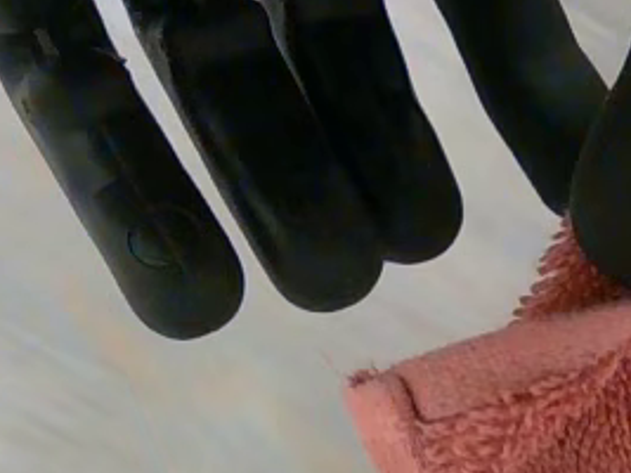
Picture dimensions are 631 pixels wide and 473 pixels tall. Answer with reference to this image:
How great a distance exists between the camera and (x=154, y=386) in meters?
0.581

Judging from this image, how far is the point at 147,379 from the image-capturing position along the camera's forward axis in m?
0.583

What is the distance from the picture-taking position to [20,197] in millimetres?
643

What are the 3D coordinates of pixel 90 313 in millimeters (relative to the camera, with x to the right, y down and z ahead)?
(-140, 50, 606)

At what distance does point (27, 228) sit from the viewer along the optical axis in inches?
24.98

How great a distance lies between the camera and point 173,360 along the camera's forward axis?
583mm

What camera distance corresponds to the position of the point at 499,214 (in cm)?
56.0

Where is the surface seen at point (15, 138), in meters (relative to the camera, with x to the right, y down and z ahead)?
(-0.198, -0.064, 0.657)

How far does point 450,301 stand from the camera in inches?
21.72

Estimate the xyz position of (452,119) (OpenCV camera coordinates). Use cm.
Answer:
(8.7, -7.3, 58.7)

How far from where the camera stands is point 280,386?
56.1 centimetres

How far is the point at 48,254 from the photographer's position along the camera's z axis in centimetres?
62.5
